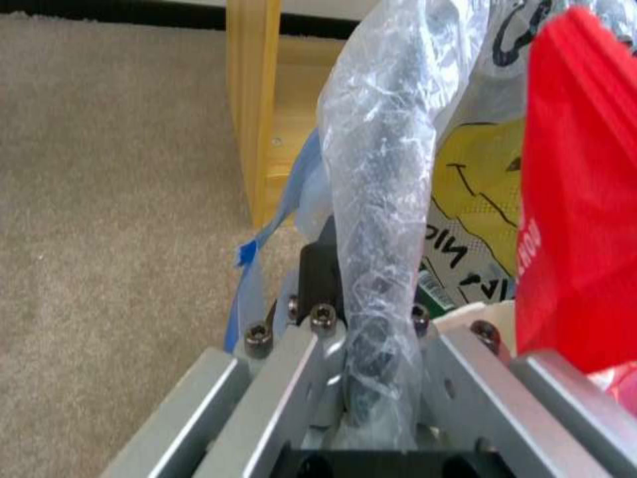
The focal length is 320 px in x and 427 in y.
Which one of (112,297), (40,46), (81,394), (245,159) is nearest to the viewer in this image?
(81,394)

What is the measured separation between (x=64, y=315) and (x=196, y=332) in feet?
0.562

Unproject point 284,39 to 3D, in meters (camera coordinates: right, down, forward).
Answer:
(-0.092, -0.369, 0.811)

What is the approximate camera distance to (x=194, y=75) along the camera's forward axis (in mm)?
801

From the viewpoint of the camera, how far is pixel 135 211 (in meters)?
0.546

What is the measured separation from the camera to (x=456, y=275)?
275 millimetres

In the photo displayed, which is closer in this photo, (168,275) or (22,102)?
(168,275)

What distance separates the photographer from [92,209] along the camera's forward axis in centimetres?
53.0

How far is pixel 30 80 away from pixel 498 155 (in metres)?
0.876

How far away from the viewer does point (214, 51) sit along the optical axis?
887 millimetres

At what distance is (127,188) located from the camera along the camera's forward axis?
1.862 feet

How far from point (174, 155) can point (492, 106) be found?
1.962 ft

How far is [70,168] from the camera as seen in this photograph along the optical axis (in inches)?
22.31

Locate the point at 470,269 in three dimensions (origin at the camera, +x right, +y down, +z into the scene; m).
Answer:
(0.120, 0.019, 0.266)

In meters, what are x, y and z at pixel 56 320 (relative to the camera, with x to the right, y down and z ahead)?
(-0.350, 0.082, 0.423)

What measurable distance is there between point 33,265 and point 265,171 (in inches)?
13.57

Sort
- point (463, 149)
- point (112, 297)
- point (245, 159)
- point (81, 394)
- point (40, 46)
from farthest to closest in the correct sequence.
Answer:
1. point (40, 46)
2. point (245, 159)
3. point (112, 297)
4. point (81, 394)
5. point (463, 149)

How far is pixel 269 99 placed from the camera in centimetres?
44.9

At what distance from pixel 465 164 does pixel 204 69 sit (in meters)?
0.780

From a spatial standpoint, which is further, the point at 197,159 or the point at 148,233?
the point at 197,159

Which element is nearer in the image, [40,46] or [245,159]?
[245,159]

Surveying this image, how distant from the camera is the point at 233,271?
521 mm

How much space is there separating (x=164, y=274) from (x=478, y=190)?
44.3 cm
